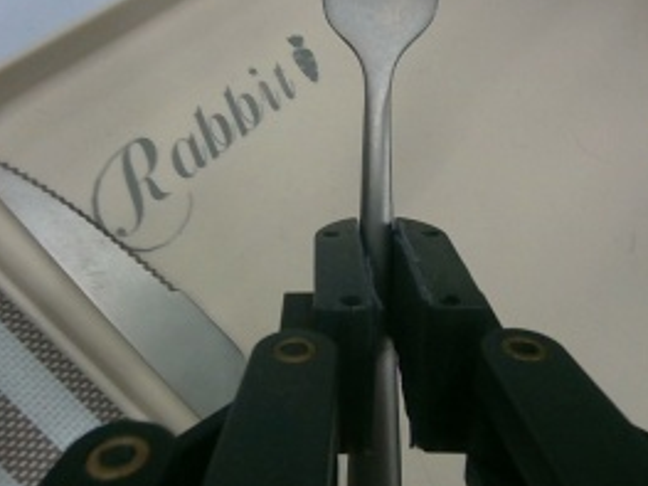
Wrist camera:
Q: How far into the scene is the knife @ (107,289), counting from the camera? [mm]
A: About 154mm.
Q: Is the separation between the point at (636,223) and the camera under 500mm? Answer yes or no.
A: yes
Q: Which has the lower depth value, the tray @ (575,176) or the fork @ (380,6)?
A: I'd say the fork.
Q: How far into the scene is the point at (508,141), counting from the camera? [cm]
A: The depth is 22.0cm.
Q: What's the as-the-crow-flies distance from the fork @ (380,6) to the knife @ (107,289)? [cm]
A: I get 10.9cm.
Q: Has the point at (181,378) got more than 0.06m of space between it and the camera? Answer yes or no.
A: yes
